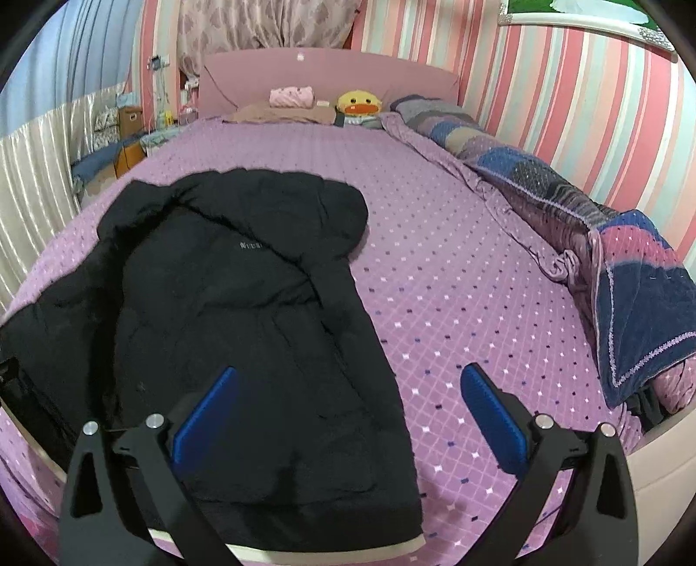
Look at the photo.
Operator: I want to know how far the surface at (510, 220) is from the camera. Give it in cm.
Robot: roughly 68.3 cm
Operator: What distance separates the surface at (490, 200) from the camera (cm)?
Robot: roughly 76.3 cm
Operator: Depth estimate for the surface at (440, 200), please. Give it in cm.
Robot: roughly 73.2 cm
Operator: Give the depth of the surface at (264, 377) relative to the camera. Give it in cm.
Robot: roughly 25.6 cm
Operator: For the log: distance between the surface at (510, 220) and the surface at (516, 467) (cm)?
Robot: roughly 80.5 cm
Operator: Can you tell how far the surface at (496, 159) is from the camera (cm)?
Robot: roughly 75.2 cm
Operator: Depth reading at the surface at (488, 310) (cm)?
Robot: roughly 42.4 cm
